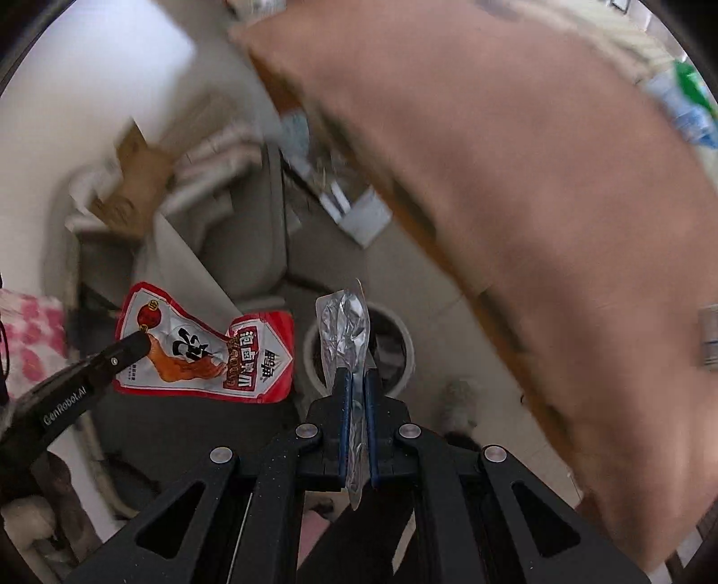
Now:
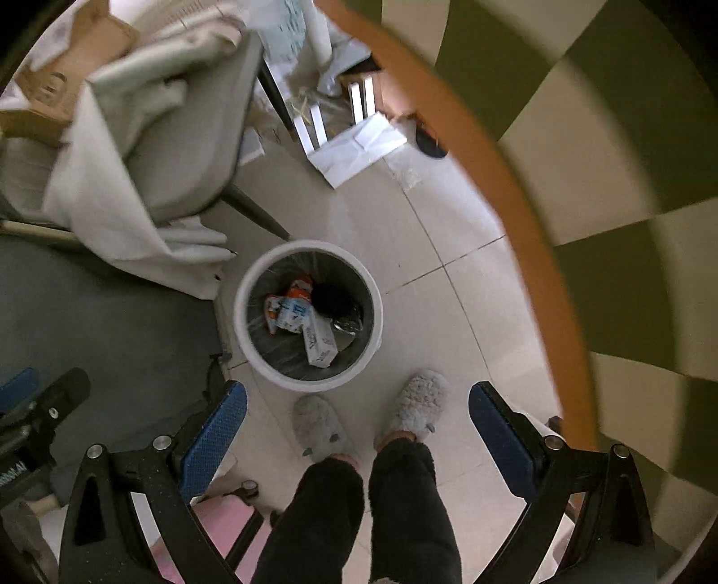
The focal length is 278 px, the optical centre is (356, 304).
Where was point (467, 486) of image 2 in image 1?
hidden
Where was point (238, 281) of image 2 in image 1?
[299, 335]
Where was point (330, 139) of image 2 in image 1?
[352, 205]
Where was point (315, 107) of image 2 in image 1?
[334, 181]
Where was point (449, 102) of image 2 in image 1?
[408, 213]
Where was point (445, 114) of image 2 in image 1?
[408, 220]
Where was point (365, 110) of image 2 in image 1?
hidden
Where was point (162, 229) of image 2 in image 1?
[235, 304]
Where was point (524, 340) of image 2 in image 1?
hidden
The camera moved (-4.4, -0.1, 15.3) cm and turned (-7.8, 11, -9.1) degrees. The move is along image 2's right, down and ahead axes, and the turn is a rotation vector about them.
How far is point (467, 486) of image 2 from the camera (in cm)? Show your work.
Match in image 1: hidden, so can't triangulate
Depth by eye ≈ 67.4 cm
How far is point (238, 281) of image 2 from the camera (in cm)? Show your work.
Match in image 1: (299, 335)
Lens distortion: too large to triangulate
Depth by eye ≈ 71.9 cm
